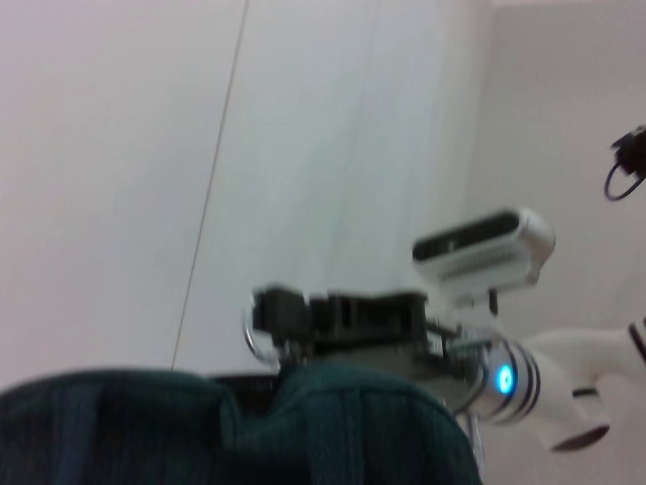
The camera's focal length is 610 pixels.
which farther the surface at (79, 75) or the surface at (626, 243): the surface at (626, 243)
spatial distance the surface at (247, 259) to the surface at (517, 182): 3 ft
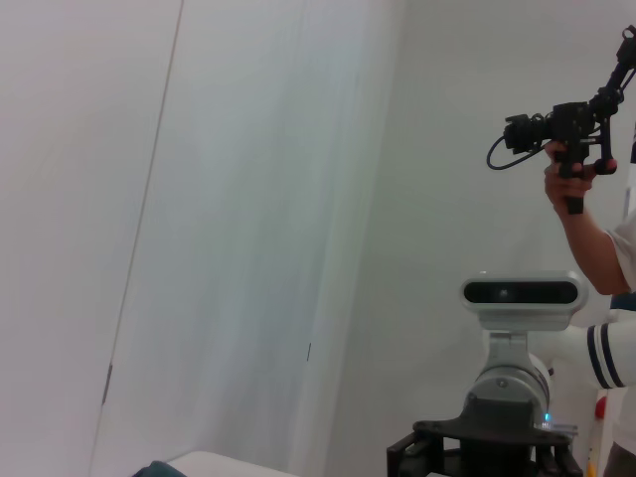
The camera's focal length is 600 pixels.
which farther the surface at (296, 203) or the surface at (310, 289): the surface at (310, 289)
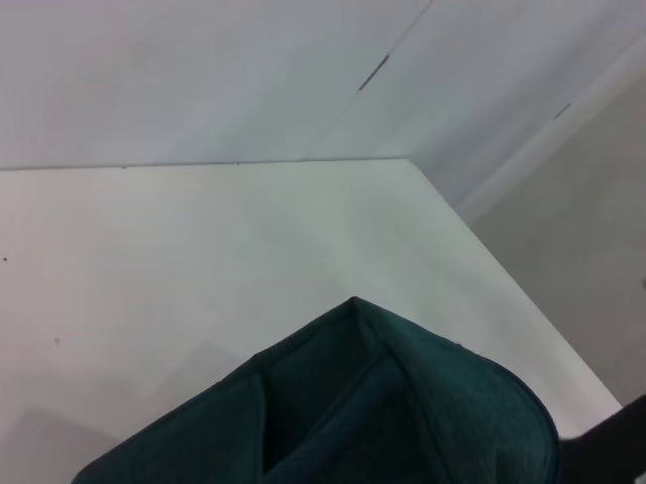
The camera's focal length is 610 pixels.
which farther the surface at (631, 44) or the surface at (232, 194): the surface at (631, 44)
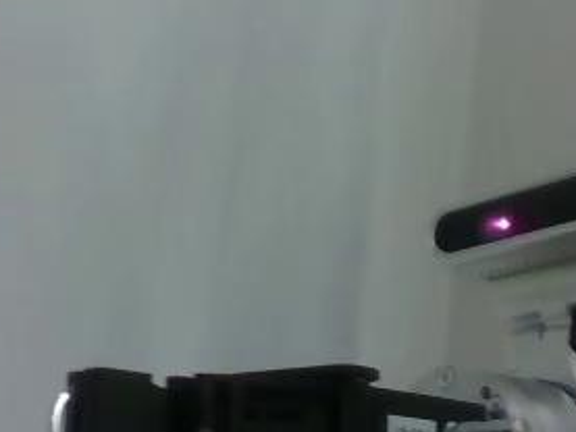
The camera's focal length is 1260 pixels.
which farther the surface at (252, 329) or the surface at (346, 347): the surface at (346, 347)
